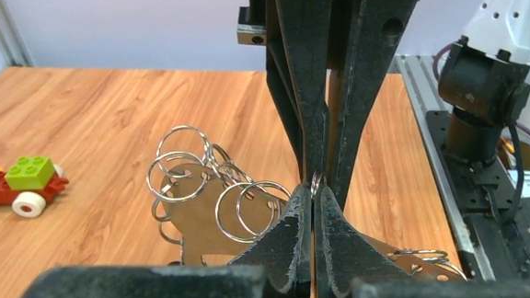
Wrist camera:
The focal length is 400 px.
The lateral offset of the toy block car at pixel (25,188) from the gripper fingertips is 0.31 metres left.
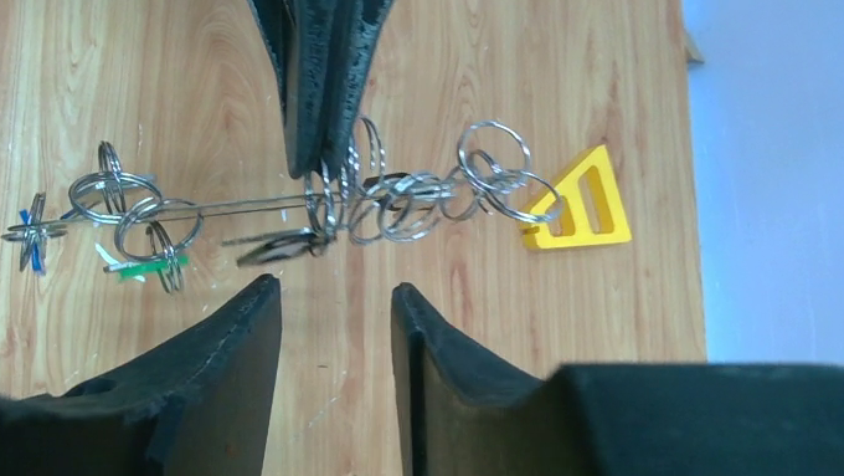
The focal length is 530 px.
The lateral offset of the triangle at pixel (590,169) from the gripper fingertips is 0.23 metres right.
